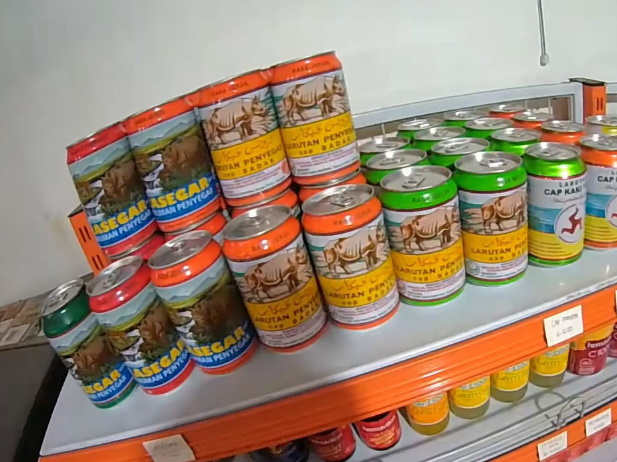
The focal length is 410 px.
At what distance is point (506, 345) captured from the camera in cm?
30.0

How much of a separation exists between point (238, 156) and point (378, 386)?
220 millimetres

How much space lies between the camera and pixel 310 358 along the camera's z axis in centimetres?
33.9

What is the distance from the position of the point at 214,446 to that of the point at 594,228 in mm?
419

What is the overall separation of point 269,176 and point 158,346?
0.172 meters

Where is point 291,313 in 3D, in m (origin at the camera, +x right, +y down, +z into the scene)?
(-0.015, 0.065, 0.326)

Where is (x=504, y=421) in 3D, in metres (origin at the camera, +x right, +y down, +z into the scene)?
(0.228, 0.231, 0.416)

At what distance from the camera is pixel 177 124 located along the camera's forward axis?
330 millimetres

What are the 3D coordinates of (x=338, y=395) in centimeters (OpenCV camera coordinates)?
(2.0, 12.7, 30.3)

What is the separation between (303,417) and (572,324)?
245 mm

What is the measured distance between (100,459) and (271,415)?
0.172m

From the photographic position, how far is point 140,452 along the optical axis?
0.301 m

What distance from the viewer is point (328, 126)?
0.340m

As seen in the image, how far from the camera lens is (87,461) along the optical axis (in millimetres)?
289

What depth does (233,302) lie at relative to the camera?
13.20 inches

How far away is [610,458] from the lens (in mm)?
483

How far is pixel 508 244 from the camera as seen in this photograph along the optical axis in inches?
12.63
